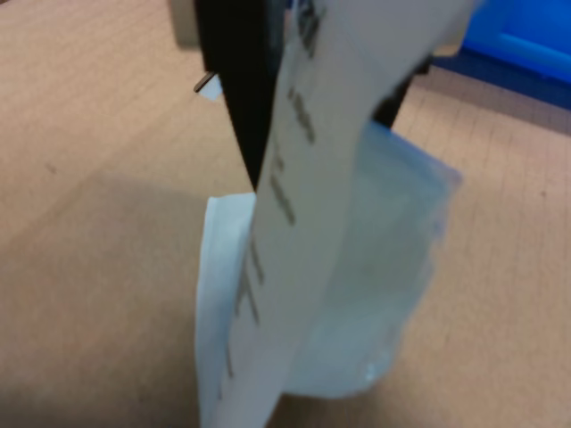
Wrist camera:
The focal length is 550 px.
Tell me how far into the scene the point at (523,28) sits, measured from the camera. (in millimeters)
The camera is 195 mm from the point at (523,28).
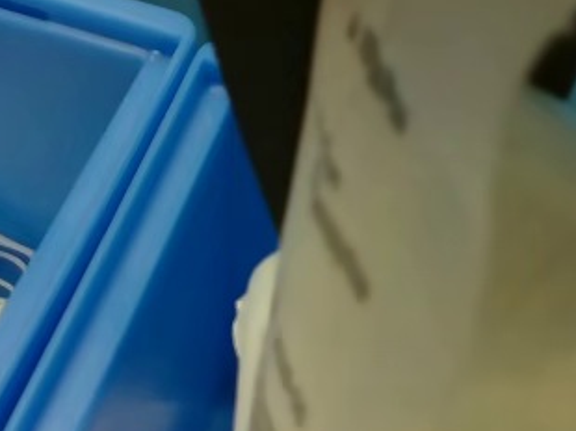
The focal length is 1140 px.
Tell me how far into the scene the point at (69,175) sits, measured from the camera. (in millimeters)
The camera is 314 mm from the point at (69,175).
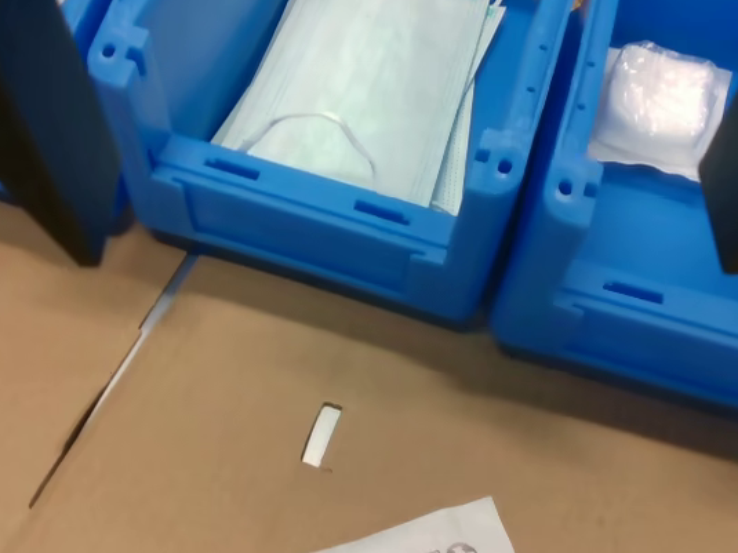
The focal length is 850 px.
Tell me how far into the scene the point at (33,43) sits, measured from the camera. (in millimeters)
The camera is 93 mm from the point at (33,43).
